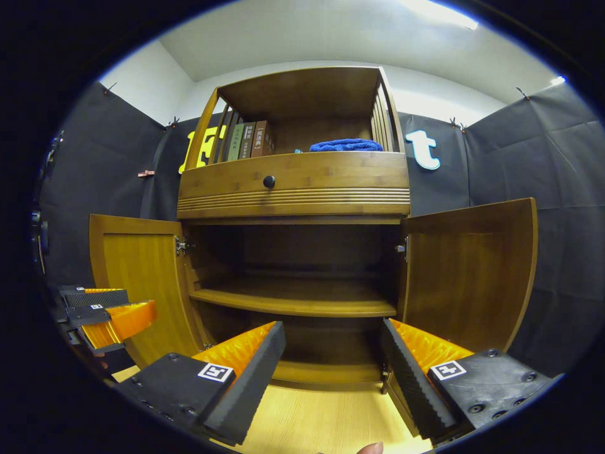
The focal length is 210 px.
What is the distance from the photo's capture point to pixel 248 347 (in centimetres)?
9.7

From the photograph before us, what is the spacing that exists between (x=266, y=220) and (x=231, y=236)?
236 millimetres

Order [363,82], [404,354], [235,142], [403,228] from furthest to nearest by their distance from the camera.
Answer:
[235,142] > [363,82] > [403,228] > [404,354]

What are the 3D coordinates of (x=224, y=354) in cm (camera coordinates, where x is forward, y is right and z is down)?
(8.3, -4.6, 7.7)

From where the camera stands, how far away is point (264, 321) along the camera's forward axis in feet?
1.472

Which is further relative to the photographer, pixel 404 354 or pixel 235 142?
pixel 235 142

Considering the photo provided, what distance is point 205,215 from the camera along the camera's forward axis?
0.885ft

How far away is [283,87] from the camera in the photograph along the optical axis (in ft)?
1.169

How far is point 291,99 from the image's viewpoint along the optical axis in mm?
408

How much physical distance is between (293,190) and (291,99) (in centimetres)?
34.6

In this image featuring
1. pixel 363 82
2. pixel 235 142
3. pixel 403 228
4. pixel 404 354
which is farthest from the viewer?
pixel 235 142

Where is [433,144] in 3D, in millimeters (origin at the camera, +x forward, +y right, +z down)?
(595, 492, -374)

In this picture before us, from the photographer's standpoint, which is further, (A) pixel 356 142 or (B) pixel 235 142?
(B) pixel 235 142

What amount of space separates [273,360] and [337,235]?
39.9 cm

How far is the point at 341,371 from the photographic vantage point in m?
0.257

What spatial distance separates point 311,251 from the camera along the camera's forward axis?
493 millimetres

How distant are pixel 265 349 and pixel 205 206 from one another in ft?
0.788

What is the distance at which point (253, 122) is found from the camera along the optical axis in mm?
435

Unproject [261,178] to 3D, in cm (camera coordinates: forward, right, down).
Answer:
(25.4, -5.5, -7.2)

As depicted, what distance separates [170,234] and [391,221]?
0.308 meters

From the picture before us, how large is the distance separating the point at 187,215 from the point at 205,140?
0.524 metres

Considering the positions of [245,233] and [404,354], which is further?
[245,233]

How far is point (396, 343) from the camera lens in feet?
0.271
